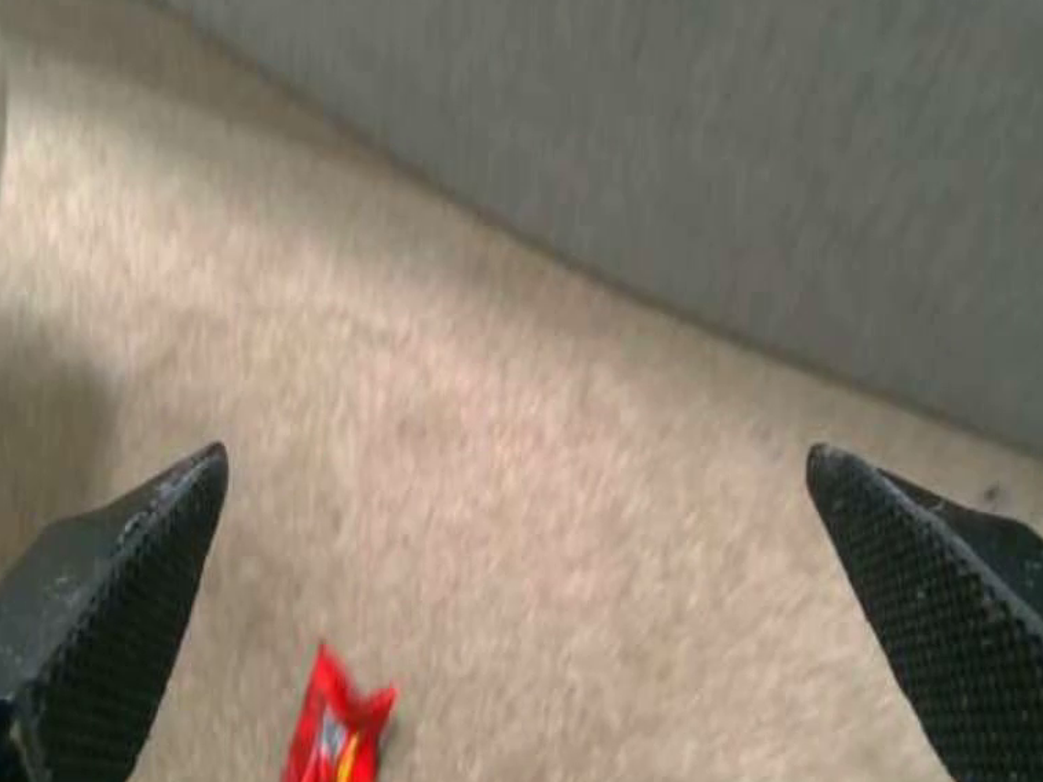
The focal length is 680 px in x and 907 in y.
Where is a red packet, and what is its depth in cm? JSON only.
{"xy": [329, 774], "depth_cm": 26.8}
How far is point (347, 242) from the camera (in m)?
0.472
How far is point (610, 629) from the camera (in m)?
0.332
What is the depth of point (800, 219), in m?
0.331
